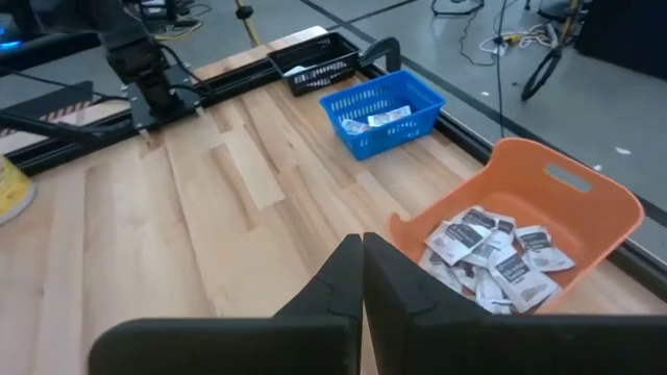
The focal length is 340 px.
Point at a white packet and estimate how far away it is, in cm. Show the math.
Pixel: (545, 256)
Edge pixels: (521, 228), (556, 270)
Size in the image = sqrt((556 - 521)**2 + (270 - 228)**2) = 55 px
True size ~ 5.4 cm
Depth = focal length * true size / size in the image = 340 * 5.4 / 55 = 33.4 cm
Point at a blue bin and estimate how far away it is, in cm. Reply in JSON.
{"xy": [392, 92], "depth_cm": 55.4}
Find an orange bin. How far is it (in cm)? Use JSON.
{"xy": [591, 217], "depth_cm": 33.7}
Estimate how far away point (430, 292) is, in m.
0.07
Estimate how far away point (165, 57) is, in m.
0.58
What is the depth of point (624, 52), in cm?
193.1
